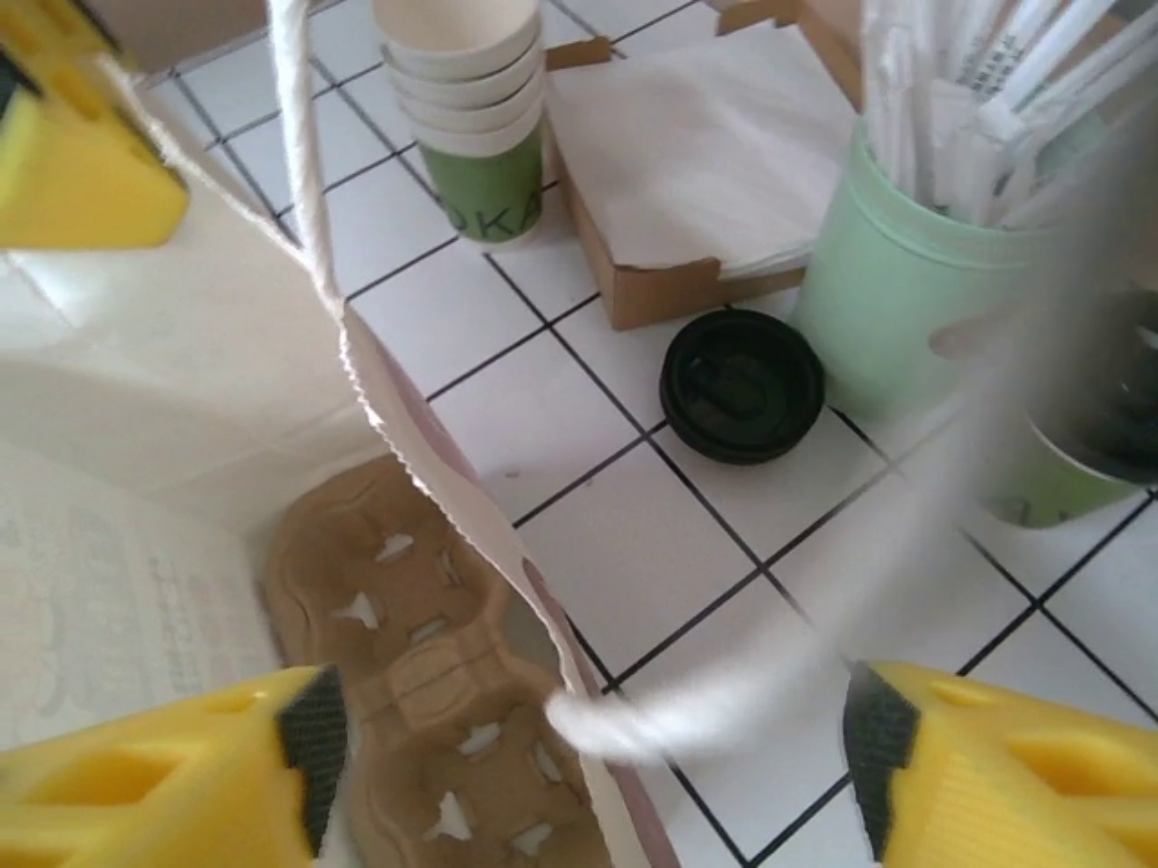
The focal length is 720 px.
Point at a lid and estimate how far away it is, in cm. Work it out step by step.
Pixel: (742, 380)
Endpoints: (661, 386), (822, 386)
Size in the image = 822 - 661 = 161 px
Real size ~ 8.9 cm
Depth = focal length * real size / size in the image = 720 * 8.9 / 161 = 39.8 cm
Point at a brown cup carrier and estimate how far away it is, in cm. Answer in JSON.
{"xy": [464, 778], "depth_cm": 33.2}
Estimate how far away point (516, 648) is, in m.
0.345
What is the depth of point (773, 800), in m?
0.332
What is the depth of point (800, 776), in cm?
33.6
